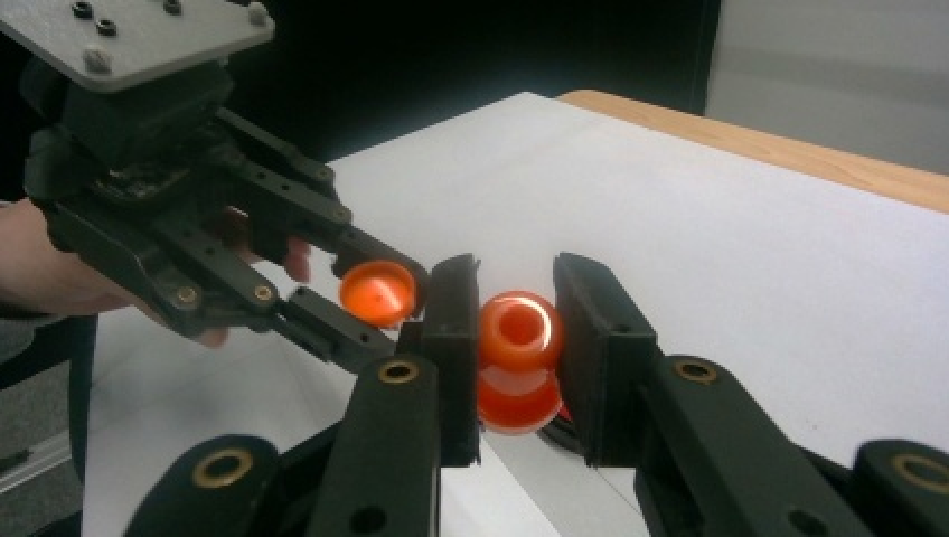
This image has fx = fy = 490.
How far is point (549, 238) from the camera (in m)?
0.353
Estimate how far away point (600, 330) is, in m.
0.075
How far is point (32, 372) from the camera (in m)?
1.230
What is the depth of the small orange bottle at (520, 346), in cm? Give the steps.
Real size: about 2.7 cm
Opposite edges: (517, 433), (522, 292)
Size in the image = sqrt((522 - 517)^2 + (433 - 292)^2) = 141 px
Depth = focal length * real size / size in the image = 490 * 2.7 / 141 = 9.4 cm
